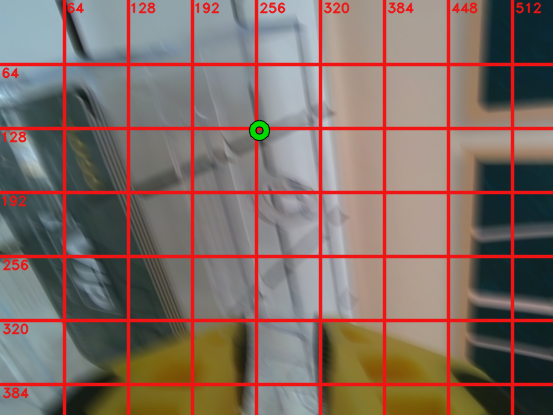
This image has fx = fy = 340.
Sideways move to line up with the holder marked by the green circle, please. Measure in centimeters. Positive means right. -1.4
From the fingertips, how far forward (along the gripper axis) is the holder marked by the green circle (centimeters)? 15.8
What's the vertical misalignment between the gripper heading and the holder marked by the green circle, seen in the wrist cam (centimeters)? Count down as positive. -2.0
